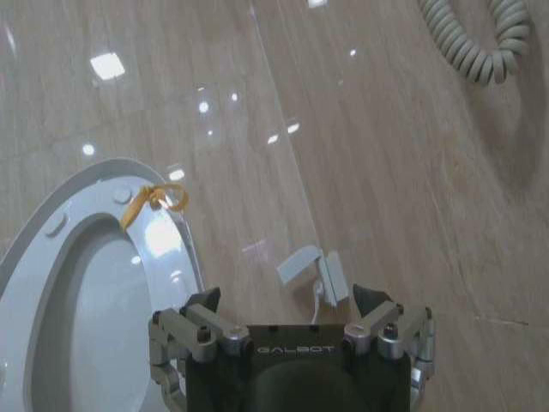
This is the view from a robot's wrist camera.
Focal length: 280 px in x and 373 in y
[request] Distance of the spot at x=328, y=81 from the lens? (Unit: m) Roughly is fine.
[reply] 0.55 meters
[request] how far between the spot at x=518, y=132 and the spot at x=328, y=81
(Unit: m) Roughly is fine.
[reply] 0.37 meters
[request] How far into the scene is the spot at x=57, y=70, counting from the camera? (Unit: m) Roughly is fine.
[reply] 0.87 meters
